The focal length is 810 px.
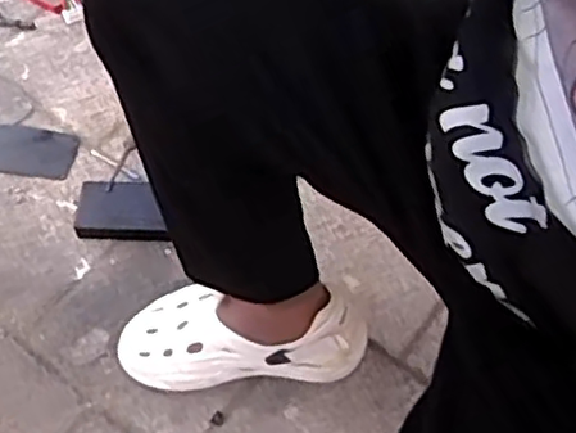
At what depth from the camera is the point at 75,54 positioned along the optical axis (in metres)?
1.198

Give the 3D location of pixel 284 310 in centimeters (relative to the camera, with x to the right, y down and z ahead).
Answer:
(-0.4, 9.8, 84.3)

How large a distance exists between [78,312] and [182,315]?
0.163 metres

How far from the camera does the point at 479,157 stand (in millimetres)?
441

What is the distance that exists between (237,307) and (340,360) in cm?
12.8

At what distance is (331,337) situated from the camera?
856 mm

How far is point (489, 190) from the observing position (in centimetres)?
44.5

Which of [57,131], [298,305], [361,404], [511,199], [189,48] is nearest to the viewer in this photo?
[511,199]

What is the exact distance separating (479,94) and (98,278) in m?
0.700

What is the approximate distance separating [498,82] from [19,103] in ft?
2.945

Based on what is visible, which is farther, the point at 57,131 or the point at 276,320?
the point at 57,131

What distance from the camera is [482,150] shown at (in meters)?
0.440

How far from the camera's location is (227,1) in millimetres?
619

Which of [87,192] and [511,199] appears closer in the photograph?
[511,199]

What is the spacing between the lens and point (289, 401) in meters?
0.937

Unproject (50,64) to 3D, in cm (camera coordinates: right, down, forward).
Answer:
(-35.4, -22.6, 118.8)

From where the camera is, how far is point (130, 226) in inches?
40.73

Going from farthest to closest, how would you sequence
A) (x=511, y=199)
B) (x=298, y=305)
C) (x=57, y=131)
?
(x=57, y=131) > (x=298, y=305) > (x=511, y=199)

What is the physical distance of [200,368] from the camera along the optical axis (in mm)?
897

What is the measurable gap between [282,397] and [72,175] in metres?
0.421

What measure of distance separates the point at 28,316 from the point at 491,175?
721mm

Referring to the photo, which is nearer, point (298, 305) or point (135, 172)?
point (298, 305)

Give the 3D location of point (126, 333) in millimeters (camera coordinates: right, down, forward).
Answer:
(-188, 135, 934)
